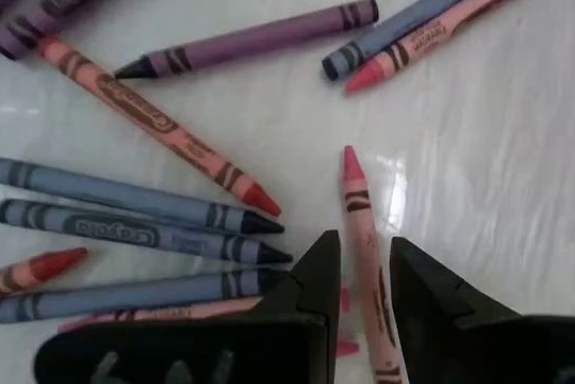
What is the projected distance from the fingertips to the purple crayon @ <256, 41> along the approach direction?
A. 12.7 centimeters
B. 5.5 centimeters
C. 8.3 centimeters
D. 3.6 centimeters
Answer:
D
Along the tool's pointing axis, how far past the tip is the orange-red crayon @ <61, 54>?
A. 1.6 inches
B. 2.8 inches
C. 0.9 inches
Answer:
C
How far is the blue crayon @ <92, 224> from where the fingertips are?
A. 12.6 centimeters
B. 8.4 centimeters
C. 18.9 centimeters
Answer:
B
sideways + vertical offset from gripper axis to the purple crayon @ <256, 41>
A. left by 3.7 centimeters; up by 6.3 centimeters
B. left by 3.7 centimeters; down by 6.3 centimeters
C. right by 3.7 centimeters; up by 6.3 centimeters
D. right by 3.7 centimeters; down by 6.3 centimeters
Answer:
A
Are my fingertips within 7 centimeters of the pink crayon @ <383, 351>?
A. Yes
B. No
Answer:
A
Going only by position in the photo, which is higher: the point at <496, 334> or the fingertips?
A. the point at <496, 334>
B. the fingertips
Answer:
B
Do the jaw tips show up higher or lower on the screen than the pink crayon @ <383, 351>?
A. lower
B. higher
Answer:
B
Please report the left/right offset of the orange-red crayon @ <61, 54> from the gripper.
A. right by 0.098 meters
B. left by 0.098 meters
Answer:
B
